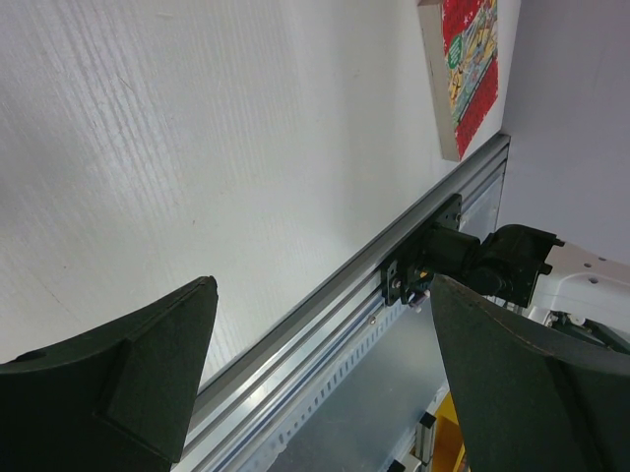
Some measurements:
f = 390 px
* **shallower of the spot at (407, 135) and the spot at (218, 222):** The spot at (218, 222)
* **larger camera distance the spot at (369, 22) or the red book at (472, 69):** The red book at (472, 69)
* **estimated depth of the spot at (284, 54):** 249mm
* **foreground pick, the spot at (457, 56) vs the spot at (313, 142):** The spot at (313, 142)
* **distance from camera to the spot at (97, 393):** 73mm
